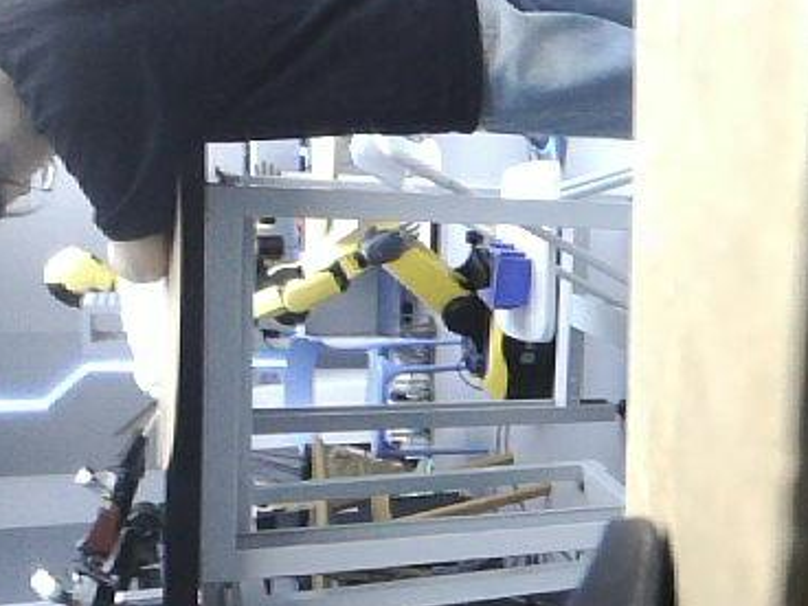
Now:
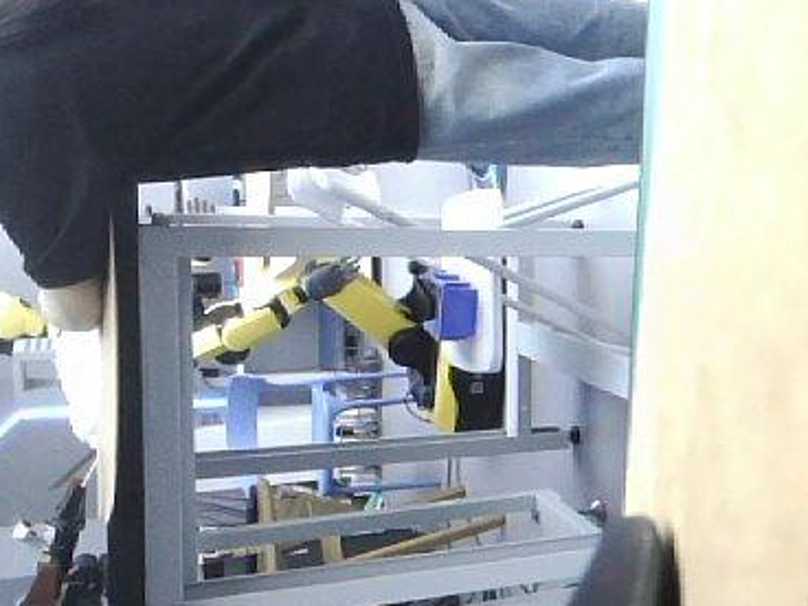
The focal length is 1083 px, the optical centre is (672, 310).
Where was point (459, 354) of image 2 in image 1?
[512, 323]
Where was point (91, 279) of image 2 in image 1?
[158, 234]
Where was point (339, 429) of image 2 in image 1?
[392, 393]
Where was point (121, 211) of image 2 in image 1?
[191, 170]
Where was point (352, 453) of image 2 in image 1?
[404, 416]
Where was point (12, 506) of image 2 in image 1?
[77, 453]
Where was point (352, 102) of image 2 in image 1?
[417, 69]
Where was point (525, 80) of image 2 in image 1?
[588, 51]
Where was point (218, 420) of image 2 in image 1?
[277, 380]
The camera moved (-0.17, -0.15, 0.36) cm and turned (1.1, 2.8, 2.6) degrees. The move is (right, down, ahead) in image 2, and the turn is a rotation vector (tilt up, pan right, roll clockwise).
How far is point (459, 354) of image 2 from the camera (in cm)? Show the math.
Match in image 1: (512, 323)
Lens distortion: small
Without the rotation = (512, 323) rotated by (-1.1, -2.8, -2.6) degrees = (459, 353)
Shift in y = 353 - 354 = -1 px, too small to triangulate
Depth by eye ≈ 225.8 cm
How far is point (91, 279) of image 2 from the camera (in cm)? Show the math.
Match in image 1: (158, 234)
Lens distortion: small
Without the rotation = (158, 234) rotated by (-1.1, -2.8, -2.6) degrees = (90, 278)
Shift in x = 90 - 91 = -1 px, too small to triangulate
Depth by eye ≈ 105.6 cm
